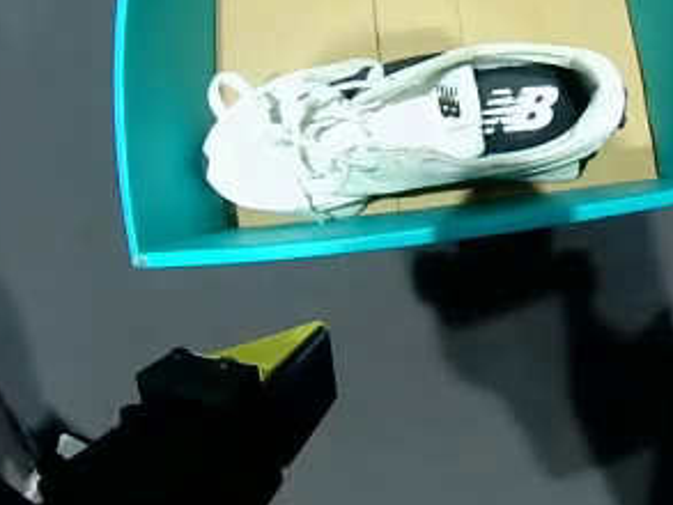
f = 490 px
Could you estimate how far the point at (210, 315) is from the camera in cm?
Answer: Estimated at 43.0 cm.
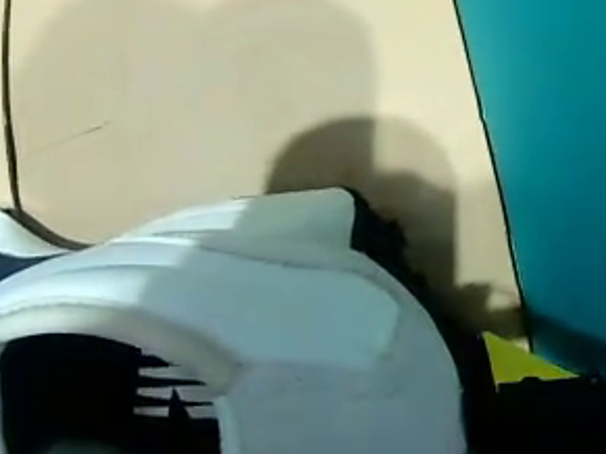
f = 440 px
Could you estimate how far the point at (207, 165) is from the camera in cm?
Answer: Estimated at 16.8 cm.
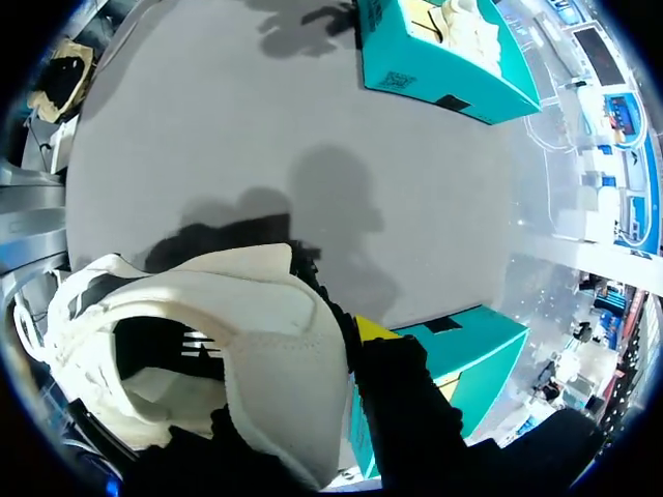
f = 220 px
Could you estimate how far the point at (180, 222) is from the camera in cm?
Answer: Estimated at 25.2 cm.
